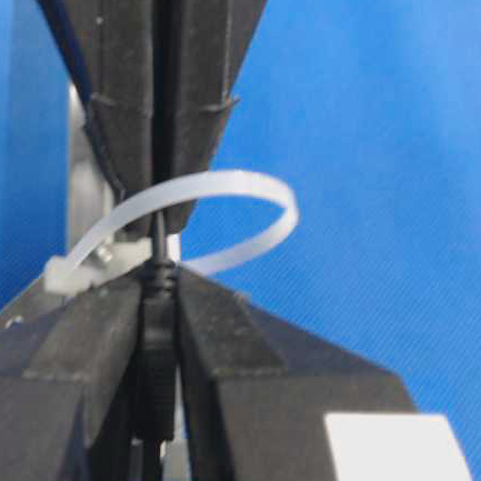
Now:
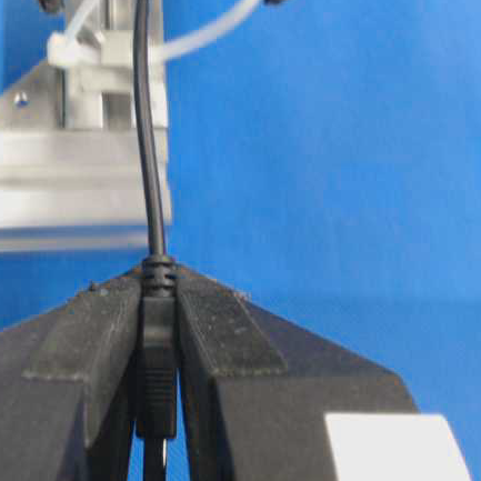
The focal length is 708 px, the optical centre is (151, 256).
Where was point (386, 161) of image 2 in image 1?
[439, 375]
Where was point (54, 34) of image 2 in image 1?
[54, 258]
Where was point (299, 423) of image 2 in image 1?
on the gripper
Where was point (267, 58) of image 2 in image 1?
[298, 249]
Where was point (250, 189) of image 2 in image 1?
hidden
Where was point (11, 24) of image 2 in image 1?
[11, 214]
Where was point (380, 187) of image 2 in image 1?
[433, 408]
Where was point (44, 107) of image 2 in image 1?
hidden
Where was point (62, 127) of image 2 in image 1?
hidden
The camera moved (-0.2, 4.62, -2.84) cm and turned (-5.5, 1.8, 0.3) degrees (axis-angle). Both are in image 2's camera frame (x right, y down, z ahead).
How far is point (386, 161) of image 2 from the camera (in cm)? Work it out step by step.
Match in image 1: (439, 375)
Lens distortion: small
Without the rotation = (439, 375) rotated by (5.5, -1.8, -0.3) degrees = (411, 304)
Shift in y = 304 - 161 = 143 px
Pixels from centre = 304 - 256 = 48 px
Depth = (focal length * move down - pixels from centre * move ahead) / shift = (708 * 4.62 - 48 * (-2.84)) / 143 = (3270.96 - (-136.32)) / 143 = 3407.28 / 143 = 23.8 cm
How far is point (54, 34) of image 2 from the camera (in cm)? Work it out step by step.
Match in image 1: (54, 258)
Lens distortion: small
Without the rotation = (54, 258) rotated by (5.5, -1.8, -0.3) degrees = (31, 190)
Shift in y = 190 - 34 = 156 px
Pixels from centre = 190 - 256 = -66 px
Depth = (focal length * move down - pixels from centre * move ahead) / shift = (708 * 4.62 - (-66) * (-2.84)) / 156 = (3270.96 - 187.44) / 156 = 3083.52 / 156 = 19.8 cm
